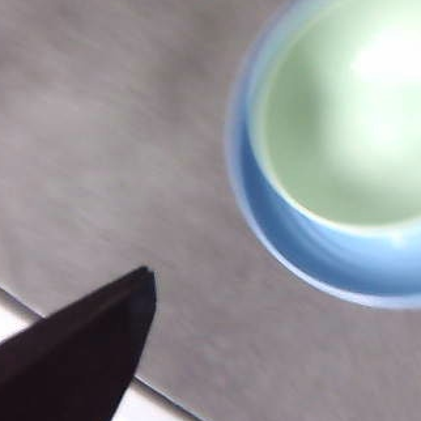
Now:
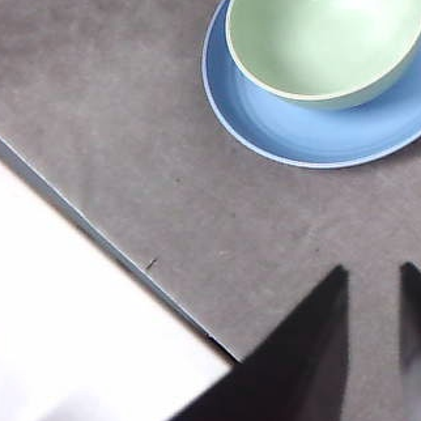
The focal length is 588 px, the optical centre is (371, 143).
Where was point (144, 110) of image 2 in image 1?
[57, 172]
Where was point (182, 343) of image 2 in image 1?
out of view
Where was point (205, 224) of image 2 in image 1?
hidden
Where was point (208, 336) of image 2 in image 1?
[173, 410]
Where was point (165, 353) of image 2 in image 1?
out of view
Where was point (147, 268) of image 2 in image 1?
hidden
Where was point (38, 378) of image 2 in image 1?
out of view
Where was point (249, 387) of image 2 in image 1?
on the gripper
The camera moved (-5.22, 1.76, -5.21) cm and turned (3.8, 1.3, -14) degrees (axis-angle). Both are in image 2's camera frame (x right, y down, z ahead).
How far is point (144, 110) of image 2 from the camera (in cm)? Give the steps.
In image 1: (57, 172)
Lens distortion: small
Without the rotation = (57, 172) rotated by (-3.8, -1.3, 14) degrees = (37, 132)
Parallax in x = 37 - 144 = -107 px
Pixels from centre = 37 - 371 = -334 px
Depth = (focal length * move right - pixels from centre * move ahead) / parallax = (588 * (-5.22) - (-334) * (-5.21)) / (-107) = (-3069.36 - 1740.14) / (-107) = -4809.5 / (-107) = 44.9 cm
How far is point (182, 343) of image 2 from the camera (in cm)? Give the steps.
In image 1: out of view, so can't triangulate
Estimated depth ~ 37.5 cm
